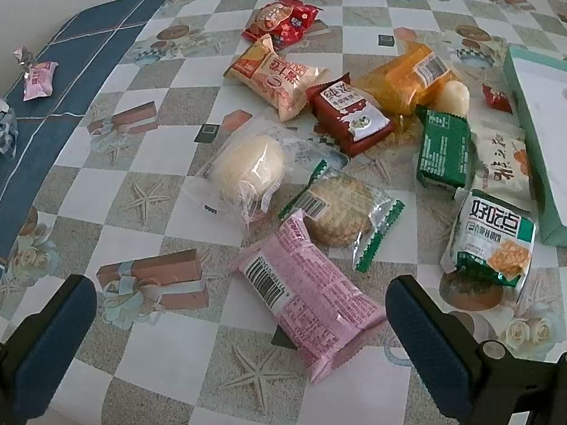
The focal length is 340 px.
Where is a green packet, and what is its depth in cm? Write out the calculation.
Pixel: (344, 210)
Endpoints: (305, 187), (383, 237)
Size in pixels = √((383 − 305)² + (237 − 187)²) = 93 px
Physical size ≈ 6.8 cm
Depth = focal length × physical size ÷ size in pixels = 340 × 6.8 ÷ 93 = 24.9 cm
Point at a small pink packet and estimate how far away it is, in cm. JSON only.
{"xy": [325, 315], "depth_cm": 17.4}
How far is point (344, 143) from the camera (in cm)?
27.3
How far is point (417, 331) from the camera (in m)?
0.08
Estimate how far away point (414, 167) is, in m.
0.26
